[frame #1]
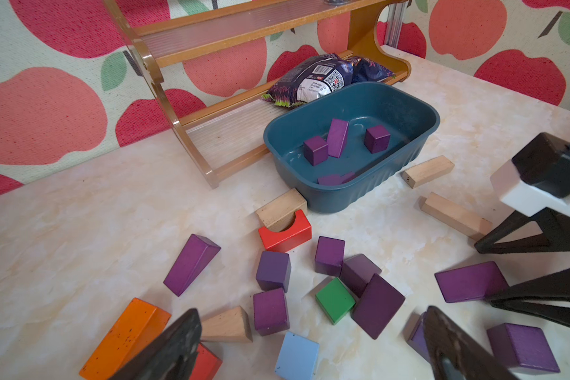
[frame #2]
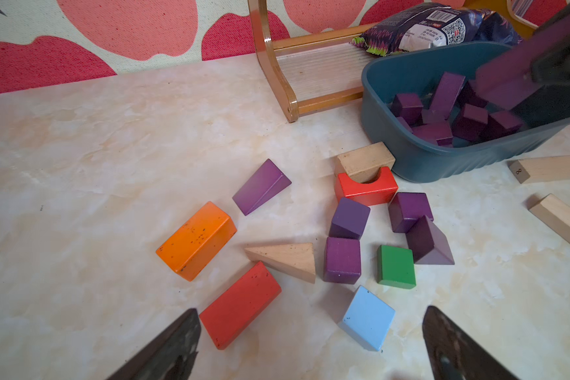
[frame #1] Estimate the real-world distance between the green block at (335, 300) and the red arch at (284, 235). 8cm
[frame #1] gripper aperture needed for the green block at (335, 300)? 3cm
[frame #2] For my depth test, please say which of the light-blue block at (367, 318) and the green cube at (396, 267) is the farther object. the green cube
